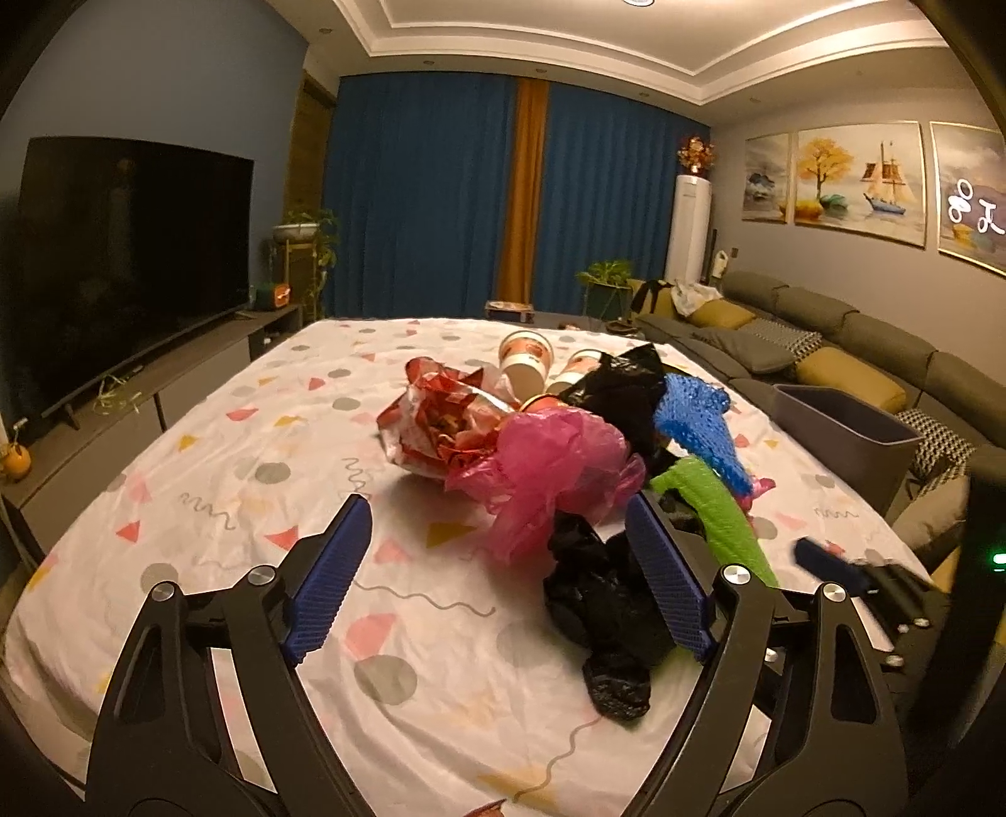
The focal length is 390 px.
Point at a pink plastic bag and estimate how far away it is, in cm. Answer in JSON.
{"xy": [553, 460], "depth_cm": 20.0}
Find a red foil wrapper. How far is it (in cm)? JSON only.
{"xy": [441, 427], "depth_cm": 25.7}
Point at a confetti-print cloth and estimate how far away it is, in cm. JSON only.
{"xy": [448, 696], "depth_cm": 13.6}
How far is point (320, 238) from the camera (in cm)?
206.7
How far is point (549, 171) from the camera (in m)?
2.880
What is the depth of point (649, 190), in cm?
296.0
